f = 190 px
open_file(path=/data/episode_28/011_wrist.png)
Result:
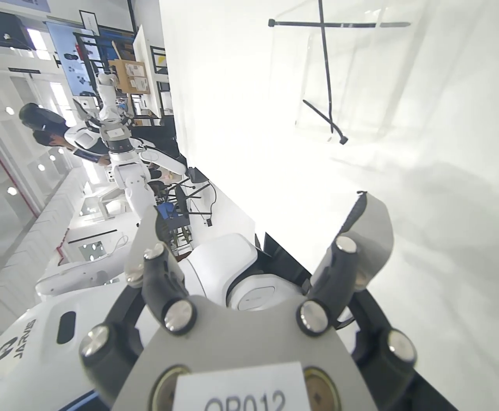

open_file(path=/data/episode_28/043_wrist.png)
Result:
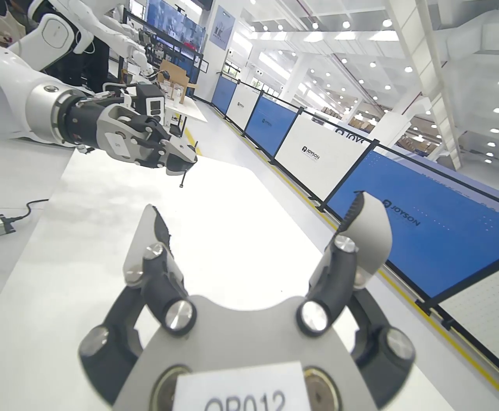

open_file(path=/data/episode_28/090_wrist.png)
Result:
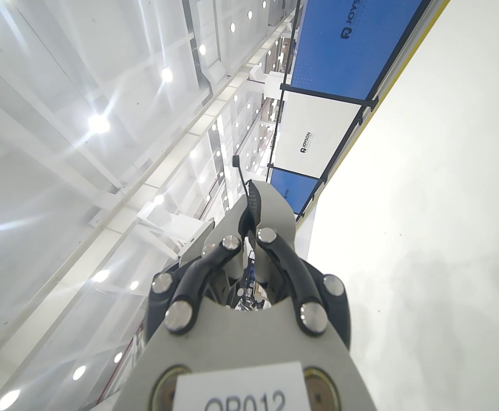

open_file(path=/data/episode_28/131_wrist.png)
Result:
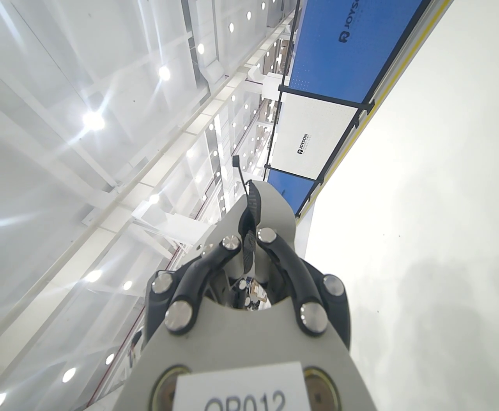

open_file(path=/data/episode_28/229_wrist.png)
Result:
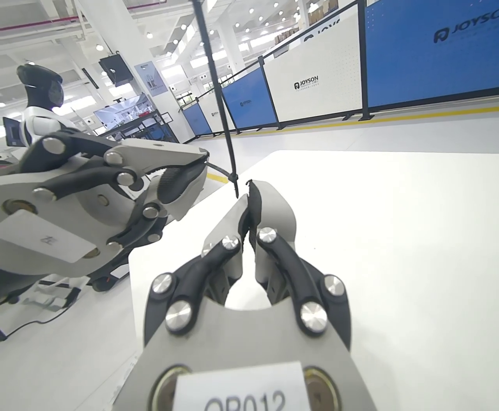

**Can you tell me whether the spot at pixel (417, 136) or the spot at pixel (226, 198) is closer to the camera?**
spot at pixel (226, 198)

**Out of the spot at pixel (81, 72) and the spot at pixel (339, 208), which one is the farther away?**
spot at pixel (81, 72)

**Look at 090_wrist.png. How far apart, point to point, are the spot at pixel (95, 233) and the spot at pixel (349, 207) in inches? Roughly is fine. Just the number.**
301

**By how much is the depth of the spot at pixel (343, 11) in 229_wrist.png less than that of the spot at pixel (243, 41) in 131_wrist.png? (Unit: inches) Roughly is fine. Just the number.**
276

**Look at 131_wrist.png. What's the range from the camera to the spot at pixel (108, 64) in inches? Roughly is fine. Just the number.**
195

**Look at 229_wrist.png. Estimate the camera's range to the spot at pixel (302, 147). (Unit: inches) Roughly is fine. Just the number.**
83

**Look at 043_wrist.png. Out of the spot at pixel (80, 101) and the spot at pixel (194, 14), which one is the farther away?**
spot at pixel (194, 14)

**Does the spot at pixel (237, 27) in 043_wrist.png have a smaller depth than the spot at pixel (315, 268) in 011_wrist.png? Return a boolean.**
False

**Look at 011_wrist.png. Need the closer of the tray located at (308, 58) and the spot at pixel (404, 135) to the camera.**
spot at pixel (404, 135)

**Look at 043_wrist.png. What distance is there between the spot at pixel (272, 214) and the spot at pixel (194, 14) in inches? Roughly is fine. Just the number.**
250

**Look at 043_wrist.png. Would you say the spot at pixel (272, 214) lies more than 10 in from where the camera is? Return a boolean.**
True

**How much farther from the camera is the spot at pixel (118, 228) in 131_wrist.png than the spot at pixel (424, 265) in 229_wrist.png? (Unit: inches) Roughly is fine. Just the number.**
216

